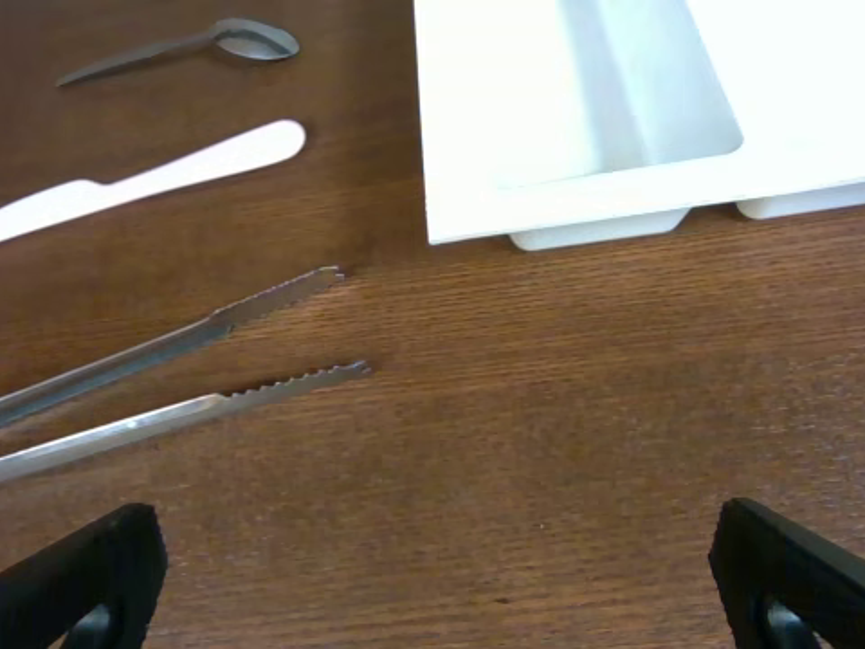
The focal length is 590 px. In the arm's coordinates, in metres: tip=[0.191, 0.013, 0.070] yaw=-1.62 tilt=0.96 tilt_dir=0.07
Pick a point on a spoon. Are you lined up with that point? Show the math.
Spoon: at (256, 42)
Spot straight below the gripper: (485, 577)
Error right in the image: about -0.107 m
Error up in the image: about 0.244 m
Image right, in the arm's axes = (cos(yaw), sin(yaw)) = (cos(-1.62), sin(-1.62)) = (-0.049, -0.999)
Image up, in the arm's axes = (-sin(yaw), cos(yaw)) = (0.999, -0.049)
Move = error right * image right + error up * image up = -0.107 * (-0.049, -0.999) + 0.244 * (0.999, -0.049) = (0.249, 0.095) m
Target = tip + move = (0.191, 0.013) + (0.249, 0.095) = (0.440, 0.108) m
Length of the move = sqrt(0.249^2 + 0.095^2) = 0.267 m
Lined up (within 0.02 m)? 0.267 >= 0.02, so no
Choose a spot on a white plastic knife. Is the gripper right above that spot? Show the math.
White plastic knife: at (269, 145)
Spot straight below the gripper: (485, 577)
Error right in the image: about -0.090 m
Error up in the image: about 0.175 m
Image right, in the arm's axes = (cos(yaw), sin(yaw)) = (cos(-1.62), sin(-1.62)) = (-0.049, -0.999)
Image up, in the arm's axes = (-sin(yaw), cos(yaw)) = (0.999, -0.049)
Move = error right * image right + error up * image up = -0.090 * (-0.049, -0.999) + 0.175 * (0.999, -0.049) = (0.179, 0.081) m
Target = tip + move = (0.191, 0.013) + (0.179, 0.081) = (0.370, 0.094) m
Length of the move = sqrt(0.179^2 + 0.081^2) = 0.196 m
Lined up (within 0.02 m)? 0.196 >= 0.02, so no
